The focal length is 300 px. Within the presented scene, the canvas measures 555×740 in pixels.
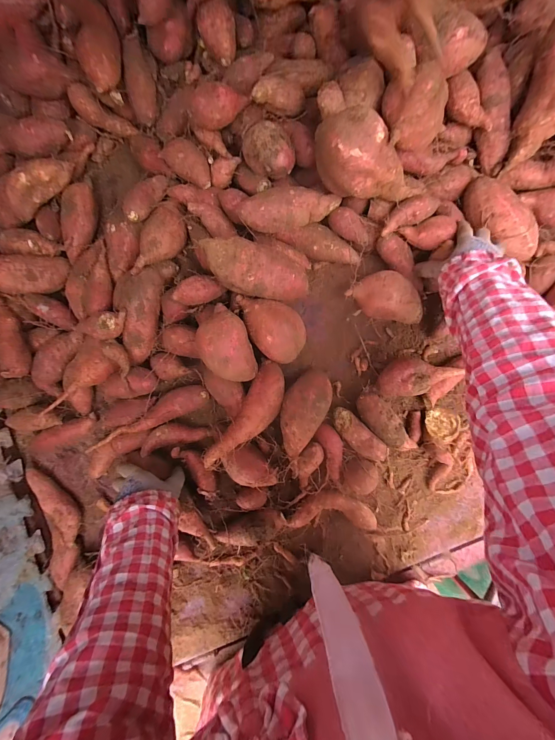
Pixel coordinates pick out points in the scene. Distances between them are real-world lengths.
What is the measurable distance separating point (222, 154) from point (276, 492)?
595 mm

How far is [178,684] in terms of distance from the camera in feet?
1.83

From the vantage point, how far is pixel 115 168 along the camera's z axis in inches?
23.40

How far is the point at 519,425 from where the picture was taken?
251 mm

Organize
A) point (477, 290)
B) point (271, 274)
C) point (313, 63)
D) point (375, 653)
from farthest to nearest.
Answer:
point (313, 63) → point (271, 274) → point (477, 290) → point (375, 653)

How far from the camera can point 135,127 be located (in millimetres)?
571

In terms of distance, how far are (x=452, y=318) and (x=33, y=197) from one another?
699 millimetres

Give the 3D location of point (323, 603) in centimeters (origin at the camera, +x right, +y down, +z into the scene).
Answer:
(3.3, 16.6, 21.4)

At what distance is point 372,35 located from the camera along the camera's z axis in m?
0.40

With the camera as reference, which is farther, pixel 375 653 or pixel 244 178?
pixel 244 178

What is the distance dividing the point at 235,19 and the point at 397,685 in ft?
2.73

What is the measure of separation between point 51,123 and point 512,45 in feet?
2.53

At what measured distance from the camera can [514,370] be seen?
0.960 ft

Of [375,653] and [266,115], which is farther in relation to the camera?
[266,115]

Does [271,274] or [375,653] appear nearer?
[375,653]

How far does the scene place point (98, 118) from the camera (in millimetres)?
541

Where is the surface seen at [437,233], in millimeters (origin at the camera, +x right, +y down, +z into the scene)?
(263, -225, 496)

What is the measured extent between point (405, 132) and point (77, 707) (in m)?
0.72

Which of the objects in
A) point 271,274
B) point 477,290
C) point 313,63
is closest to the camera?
point 477,290

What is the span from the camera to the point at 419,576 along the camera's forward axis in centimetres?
55.2

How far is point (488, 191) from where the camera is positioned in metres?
0.49

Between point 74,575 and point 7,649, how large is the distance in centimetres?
11.0

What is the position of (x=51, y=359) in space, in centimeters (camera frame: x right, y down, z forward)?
(-39.4, -1.8, 52.6)
